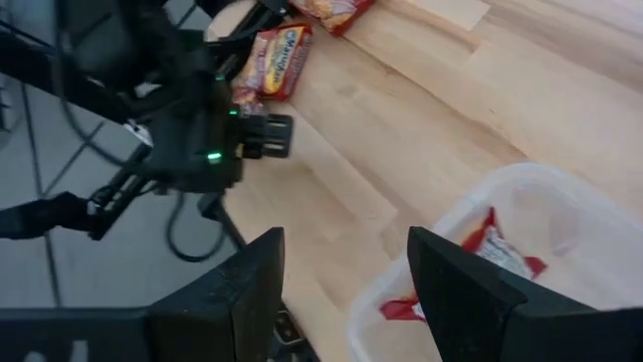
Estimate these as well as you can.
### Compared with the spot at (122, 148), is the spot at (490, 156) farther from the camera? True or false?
False.

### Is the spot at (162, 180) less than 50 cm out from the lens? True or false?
True.

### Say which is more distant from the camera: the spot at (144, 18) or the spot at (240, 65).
The spot at (240, 65).

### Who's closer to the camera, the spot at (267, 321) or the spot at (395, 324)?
The spot at (267, 321).

